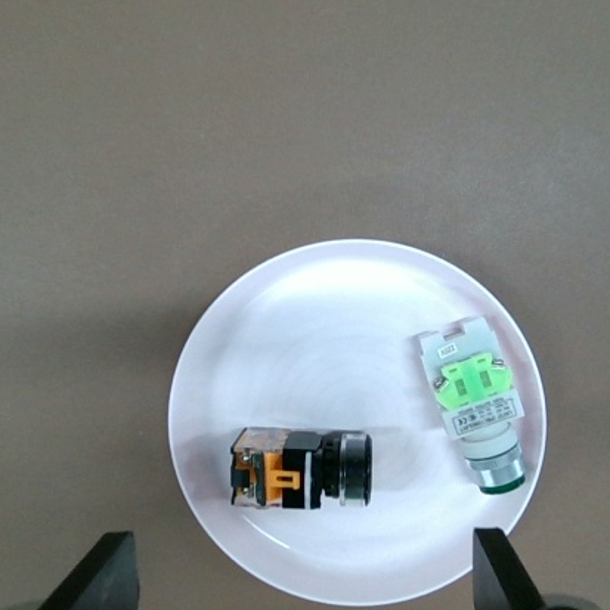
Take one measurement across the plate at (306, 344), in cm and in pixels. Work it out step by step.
Actual size ≈ 18.4 cm
Opposite edges: (225, 552), (487, 291)
Size in pixels = √((487 − 225)² + (552 − 291)²) = 370 px
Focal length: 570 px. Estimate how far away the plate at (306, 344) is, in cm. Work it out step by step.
Depth = focal length × actual size / size in pixels = 570 × 18.4 / 370 = 28.3 cm
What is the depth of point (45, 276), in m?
0.292
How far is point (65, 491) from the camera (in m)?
0.305
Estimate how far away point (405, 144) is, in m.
0.278
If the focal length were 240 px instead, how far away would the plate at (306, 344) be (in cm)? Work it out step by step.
Depth = focal length × actual size / size in pixels = 240 × 18.4 / 370 = 11.9 cm
